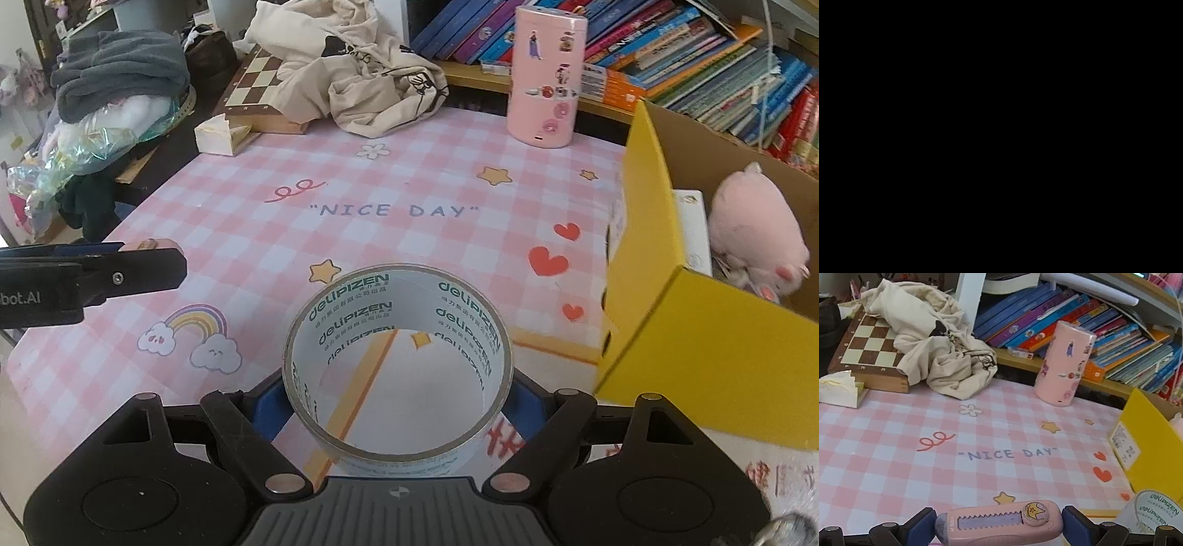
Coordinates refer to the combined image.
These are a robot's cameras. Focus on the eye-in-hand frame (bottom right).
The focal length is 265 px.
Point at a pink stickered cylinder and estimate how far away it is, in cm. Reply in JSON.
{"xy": [1065, 367], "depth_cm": 47.9}
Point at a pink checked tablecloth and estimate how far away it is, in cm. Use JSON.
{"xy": [887, 457], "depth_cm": 30.2}
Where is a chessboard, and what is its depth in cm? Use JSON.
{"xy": [873, 348], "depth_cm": 38.9}
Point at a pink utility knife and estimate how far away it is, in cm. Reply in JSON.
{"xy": [1000, 524], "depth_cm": 13.6}
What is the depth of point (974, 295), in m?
0.447
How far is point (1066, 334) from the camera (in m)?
0.447
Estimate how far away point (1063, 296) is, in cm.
53.3
